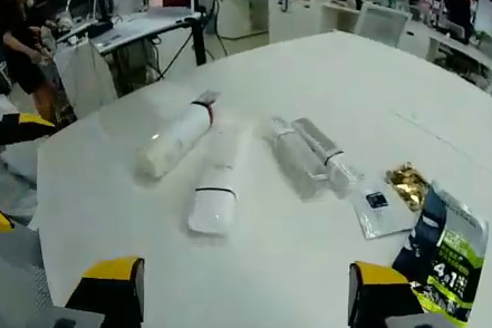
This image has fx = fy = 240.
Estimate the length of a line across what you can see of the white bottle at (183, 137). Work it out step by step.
Actual size ≈ 4.2 cm
Endpoints: (170, 124), (192, 146)
Size in the image = √((192 - 170)² + (146 - 124)²) = 31 px
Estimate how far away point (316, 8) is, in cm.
209.7
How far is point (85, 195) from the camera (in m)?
0.263
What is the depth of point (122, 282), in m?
0.073
